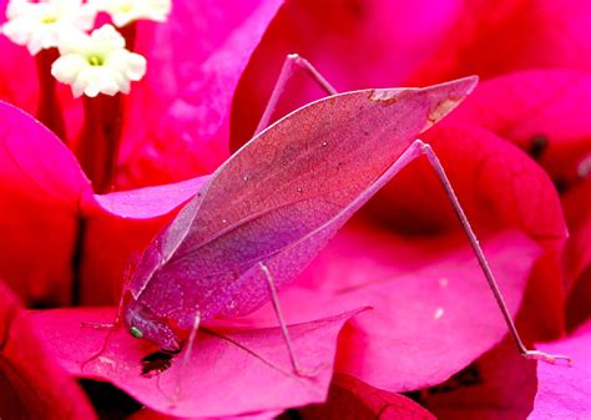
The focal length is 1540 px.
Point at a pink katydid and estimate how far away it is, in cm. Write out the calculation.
Location: (286, 208)
Opposite edges: (117, 320), (473, 77)
Apparent size = √((473 - 117)² + (320 - 77)²) = 431 px
True size ≈ 4.4 cm
Depth = focal length · true size / apparent size = 1540 · 4.4 / 431 = 15.7 cm
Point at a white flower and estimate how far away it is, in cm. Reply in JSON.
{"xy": [97, 62], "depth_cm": 17.0}
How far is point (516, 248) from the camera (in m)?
0.170
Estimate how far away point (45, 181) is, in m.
0.157
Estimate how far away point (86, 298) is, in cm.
16.9
